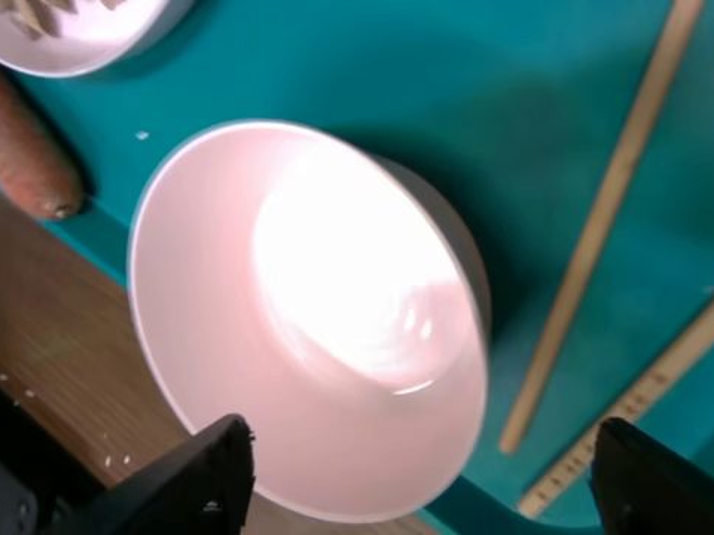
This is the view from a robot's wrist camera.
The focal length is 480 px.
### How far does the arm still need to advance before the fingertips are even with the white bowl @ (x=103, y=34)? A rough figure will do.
Close to 13 centimeters.

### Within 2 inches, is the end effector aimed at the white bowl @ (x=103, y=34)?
no

